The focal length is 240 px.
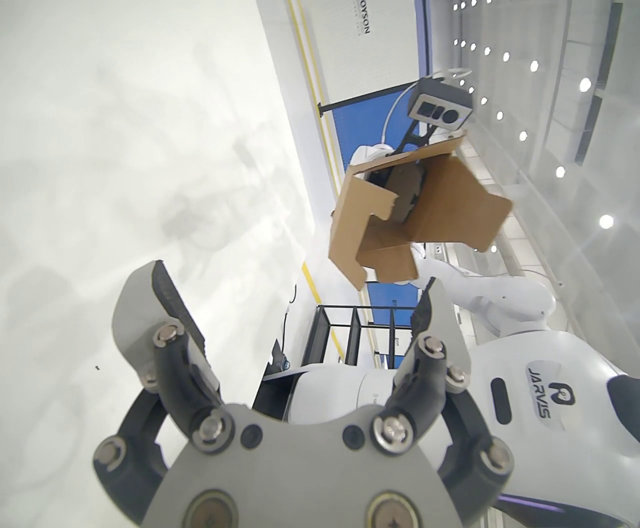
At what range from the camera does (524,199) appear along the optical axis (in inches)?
171.43

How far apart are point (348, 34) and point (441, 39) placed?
340.4cm

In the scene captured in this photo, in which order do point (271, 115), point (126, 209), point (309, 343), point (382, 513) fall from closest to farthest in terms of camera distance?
point (382, 513) < point (126, 209) < point (271, 115) < point (309, 343)

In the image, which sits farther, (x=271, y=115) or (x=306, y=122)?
(x=306, y=122)

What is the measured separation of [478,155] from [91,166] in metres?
6.844

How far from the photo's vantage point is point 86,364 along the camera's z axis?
0.192 meters

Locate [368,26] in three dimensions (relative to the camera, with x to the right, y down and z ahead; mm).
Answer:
(598, -2298, 2123)

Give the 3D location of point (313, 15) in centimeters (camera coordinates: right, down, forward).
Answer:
(7.4, -248.4, 219.4)

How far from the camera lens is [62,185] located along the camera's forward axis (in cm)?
17.7

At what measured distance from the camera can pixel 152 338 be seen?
0.242 feet

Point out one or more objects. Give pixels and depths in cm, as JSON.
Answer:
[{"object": "carton", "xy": [439, 210], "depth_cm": 19.2}]

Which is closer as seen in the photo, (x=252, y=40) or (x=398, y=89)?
(x=252, y=40)

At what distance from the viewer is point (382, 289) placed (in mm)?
3939

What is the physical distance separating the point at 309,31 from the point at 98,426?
10.817 feet

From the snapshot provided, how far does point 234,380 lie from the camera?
0.383 metres

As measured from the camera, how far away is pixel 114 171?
216mm

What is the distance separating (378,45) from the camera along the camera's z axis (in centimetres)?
220.9

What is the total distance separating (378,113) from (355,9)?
947 mm
